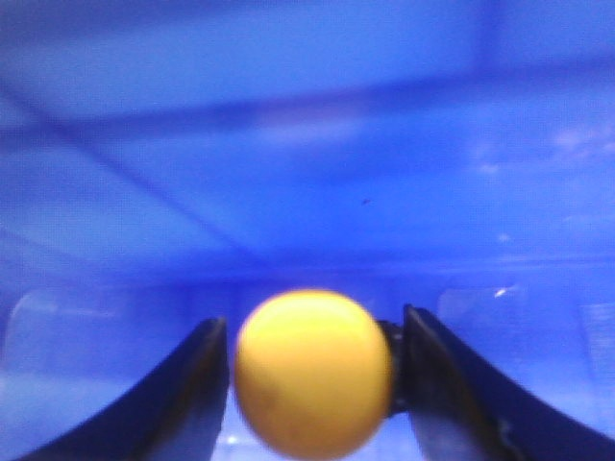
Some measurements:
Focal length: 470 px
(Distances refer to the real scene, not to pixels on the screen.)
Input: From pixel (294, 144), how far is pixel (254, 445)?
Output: 13.1 centimeters.
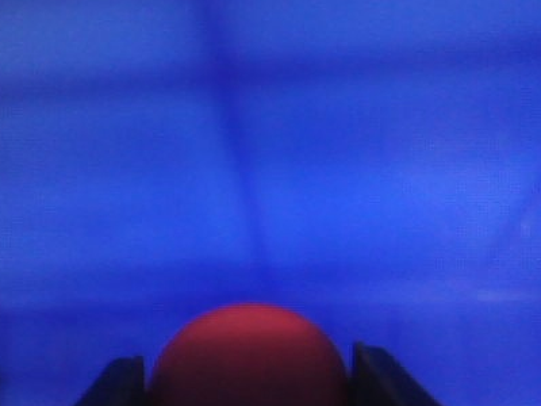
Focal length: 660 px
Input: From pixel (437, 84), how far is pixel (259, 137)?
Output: 3.6 centimeters.
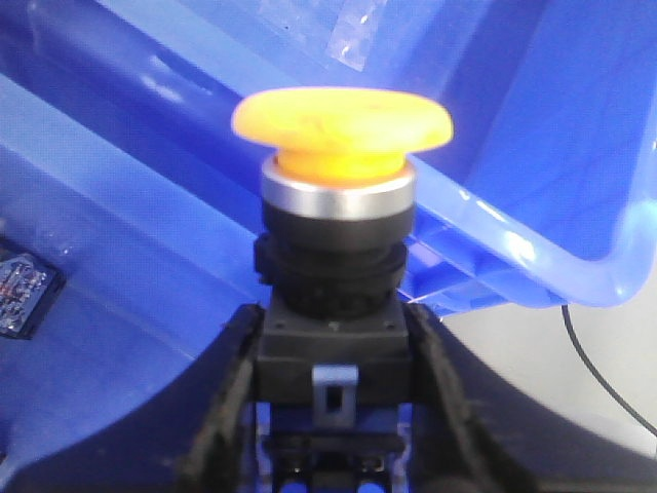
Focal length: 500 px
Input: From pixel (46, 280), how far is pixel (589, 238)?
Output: 22.0 centimeters.
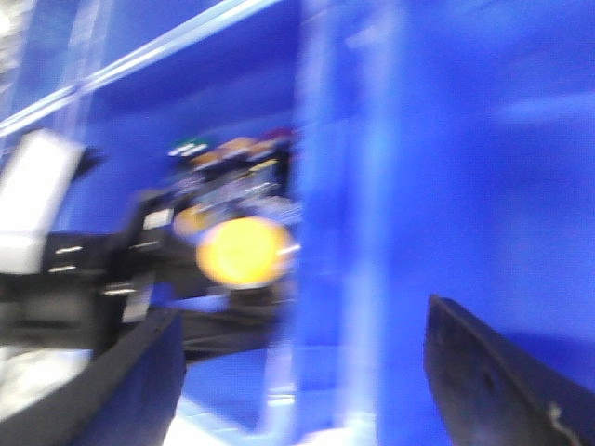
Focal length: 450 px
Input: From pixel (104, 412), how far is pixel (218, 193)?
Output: 46.1 centimeters.
